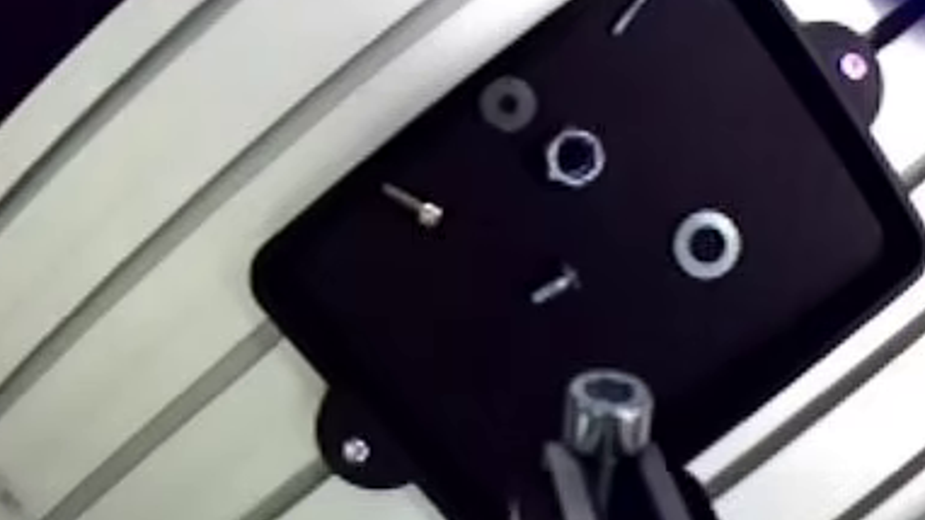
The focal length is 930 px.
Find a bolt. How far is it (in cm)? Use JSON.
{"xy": [608, 414], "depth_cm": 16.4}
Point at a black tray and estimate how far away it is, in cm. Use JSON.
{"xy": [458, 330], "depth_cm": 31.9}
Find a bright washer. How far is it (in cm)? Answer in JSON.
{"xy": [710, 240], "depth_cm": 30.9}
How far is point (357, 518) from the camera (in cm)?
34.6
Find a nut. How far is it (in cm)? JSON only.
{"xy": [572, 158], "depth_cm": 29.9}
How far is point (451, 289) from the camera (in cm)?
31.5
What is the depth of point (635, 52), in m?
0.290
